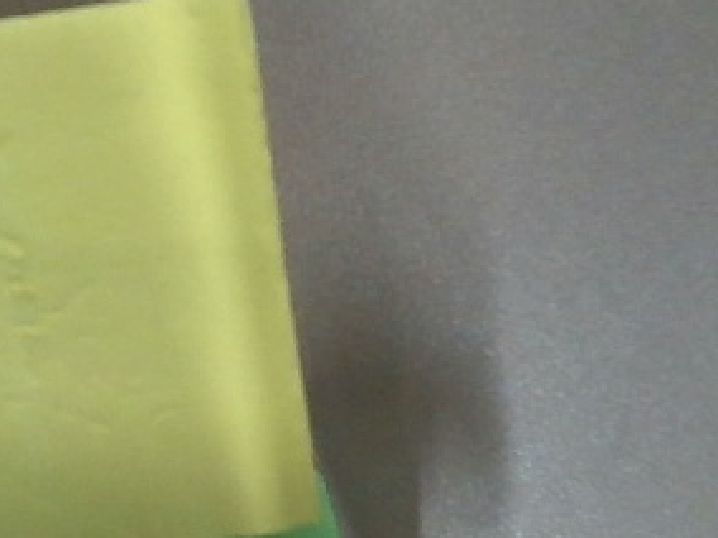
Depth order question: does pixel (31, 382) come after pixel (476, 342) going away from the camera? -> No.
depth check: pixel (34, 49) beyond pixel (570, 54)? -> No.
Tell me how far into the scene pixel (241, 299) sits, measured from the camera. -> 101 mm.
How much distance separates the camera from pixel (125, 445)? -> 101 mm.
